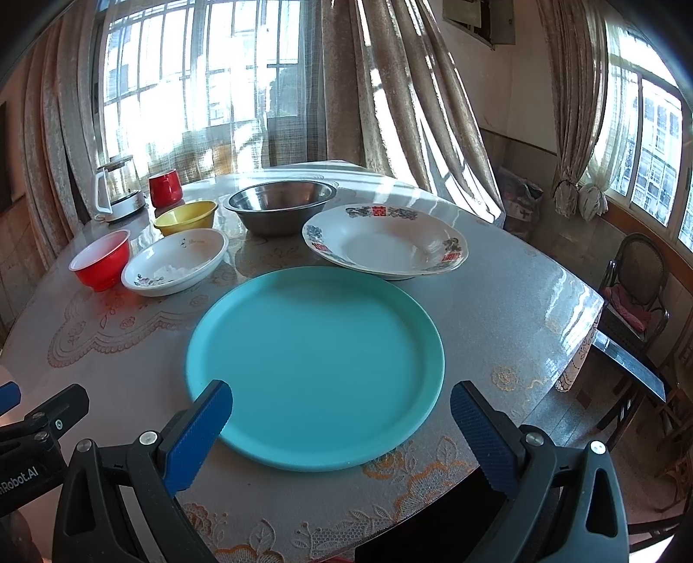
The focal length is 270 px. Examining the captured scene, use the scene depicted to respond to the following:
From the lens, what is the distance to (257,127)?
2.981 ft

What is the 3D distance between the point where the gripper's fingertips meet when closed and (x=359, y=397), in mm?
54

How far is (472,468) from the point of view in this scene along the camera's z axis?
0.425ft

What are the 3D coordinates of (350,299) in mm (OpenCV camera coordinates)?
(10, -2, 254)

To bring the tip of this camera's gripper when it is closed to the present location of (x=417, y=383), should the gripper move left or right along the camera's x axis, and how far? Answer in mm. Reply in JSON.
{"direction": "right", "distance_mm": 55}

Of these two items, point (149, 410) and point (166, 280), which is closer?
point (149, 410)

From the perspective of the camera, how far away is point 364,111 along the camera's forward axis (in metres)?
0.86

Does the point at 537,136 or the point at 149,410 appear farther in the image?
the point at 537,136

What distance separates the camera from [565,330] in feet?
0.75

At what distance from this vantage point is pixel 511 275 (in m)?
0.31

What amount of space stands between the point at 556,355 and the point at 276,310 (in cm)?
28.6

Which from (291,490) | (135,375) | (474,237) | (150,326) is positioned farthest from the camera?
(474,237)

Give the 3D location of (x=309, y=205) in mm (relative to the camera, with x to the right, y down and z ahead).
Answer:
(-40, -125, 330)

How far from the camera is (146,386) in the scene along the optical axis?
0.549 feet

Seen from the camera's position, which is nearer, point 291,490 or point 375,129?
point 291,490

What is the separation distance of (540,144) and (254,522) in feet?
7.88

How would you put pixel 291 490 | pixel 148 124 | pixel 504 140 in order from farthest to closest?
pixel 504 140 → pixel 148 124 → pixel 291 490

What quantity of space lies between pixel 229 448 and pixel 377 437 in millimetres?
94

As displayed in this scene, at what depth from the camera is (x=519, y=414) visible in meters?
0.16

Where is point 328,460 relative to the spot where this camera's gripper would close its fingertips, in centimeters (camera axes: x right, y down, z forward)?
(-0.8, 5.4, 0.4)

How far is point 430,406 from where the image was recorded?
15.9 centimetres

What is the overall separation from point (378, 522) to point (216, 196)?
26.23 inches

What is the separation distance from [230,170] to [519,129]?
2.12 m

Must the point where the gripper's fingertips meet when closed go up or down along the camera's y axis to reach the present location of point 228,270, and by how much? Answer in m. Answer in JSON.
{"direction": "up", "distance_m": 0.075}

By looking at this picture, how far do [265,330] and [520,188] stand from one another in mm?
2098

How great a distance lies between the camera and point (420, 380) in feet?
0.60

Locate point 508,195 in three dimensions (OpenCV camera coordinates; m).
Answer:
(1.298, -0.822, 1.623)
